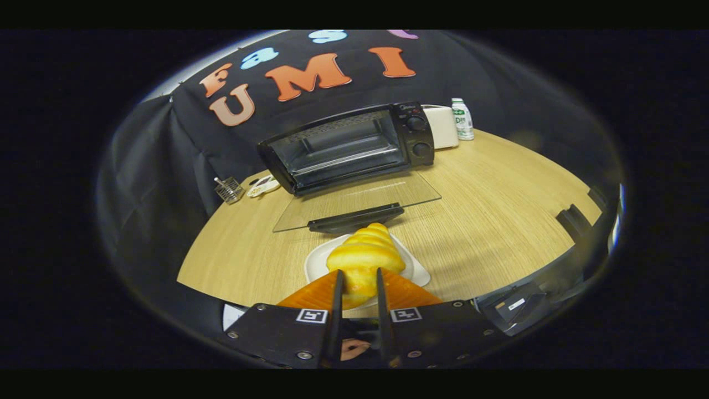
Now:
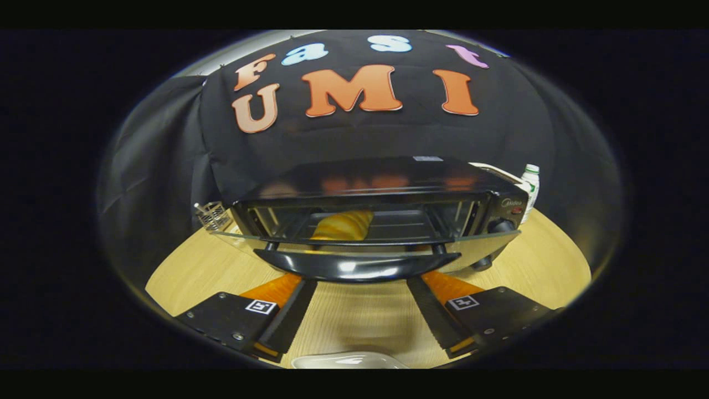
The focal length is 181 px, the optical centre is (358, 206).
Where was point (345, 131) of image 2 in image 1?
[314, 105]
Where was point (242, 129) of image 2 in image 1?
[226, 124]
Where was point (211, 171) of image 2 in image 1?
[210, 166]
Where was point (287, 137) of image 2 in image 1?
[267, 122]
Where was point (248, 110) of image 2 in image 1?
[227, 108]
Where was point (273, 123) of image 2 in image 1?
[253, 112]
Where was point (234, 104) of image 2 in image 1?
[211, 107]
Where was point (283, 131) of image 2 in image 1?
[264, 116]
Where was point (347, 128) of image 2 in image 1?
[315, 103]
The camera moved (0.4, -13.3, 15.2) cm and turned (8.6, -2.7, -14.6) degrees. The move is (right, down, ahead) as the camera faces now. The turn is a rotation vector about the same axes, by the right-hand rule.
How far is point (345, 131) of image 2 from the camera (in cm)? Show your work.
Match in image 1: (314, 105)
Lens distortion: too large to triangulate
Depth ≈ 67.4 cm
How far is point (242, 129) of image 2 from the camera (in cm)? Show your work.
Match in image 1: (226, 124)
Lens distortion: too large to triangulate
Depth ≈ 69.7 cm
